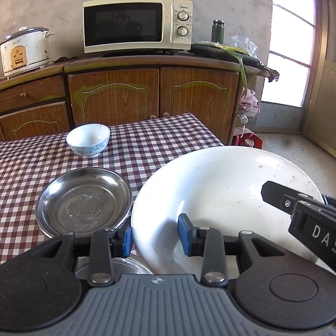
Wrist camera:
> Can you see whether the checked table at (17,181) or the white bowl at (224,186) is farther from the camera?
checked table
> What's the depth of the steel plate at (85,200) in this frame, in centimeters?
39.4
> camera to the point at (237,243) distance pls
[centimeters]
9.2
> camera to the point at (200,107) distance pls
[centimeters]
84.5
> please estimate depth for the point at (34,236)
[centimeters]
31.0
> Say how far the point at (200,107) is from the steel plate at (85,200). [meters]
0.662
